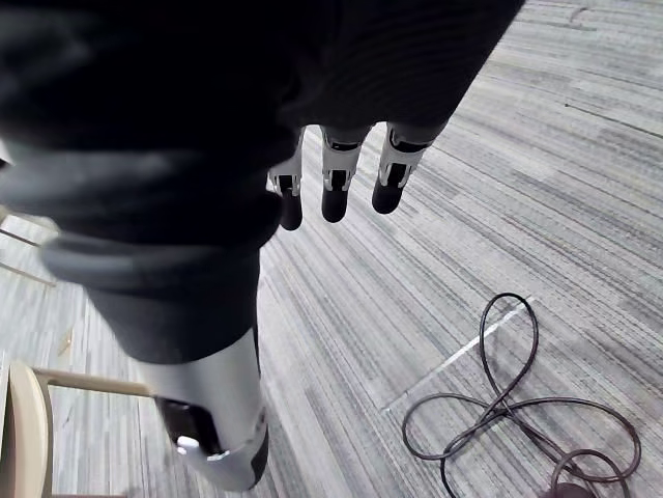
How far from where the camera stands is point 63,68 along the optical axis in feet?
0.118

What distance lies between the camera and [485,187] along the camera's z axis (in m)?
0.632

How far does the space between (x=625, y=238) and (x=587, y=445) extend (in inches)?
12.00

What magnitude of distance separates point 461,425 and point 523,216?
375 millimetres

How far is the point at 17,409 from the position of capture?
0.393m

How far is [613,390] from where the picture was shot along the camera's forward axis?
397 millimetres

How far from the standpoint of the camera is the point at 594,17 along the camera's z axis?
0.653m

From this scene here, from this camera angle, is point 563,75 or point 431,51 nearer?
point 431,51

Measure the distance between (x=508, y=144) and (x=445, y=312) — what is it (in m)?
0.378

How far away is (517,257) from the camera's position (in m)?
0.540

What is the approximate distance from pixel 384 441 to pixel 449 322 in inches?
9.10

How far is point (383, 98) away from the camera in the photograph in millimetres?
75

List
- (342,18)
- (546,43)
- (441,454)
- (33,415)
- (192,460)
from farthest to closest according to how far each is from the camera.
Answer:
1. (546,43)
2. (441,454)
3. (33,415)
4. (192,460)
5. (342,18)

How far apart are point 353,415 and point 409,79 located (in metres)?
0.605

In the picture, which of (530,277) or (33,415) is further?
(530,277)

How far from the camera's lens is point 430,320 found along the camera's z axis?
57.7 centimetres

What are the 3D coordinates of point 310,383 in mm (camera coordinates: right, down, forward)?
(-24, 258, 663)

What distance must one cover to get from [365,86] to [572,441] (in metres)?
0.529

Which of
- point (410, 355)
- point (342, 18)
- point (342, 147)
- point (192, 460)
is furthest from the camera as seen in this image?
point (410, 355)

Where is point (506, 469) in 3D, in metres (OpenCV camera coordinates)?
(0.252, 0.283, 0.423)

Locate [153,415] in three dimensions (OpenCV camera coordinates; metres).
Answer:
(-0.487, 0.447, 0.910)

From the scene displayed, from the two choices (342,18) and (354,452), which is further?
(354,452)

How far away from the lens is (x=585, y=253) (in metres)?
0.487
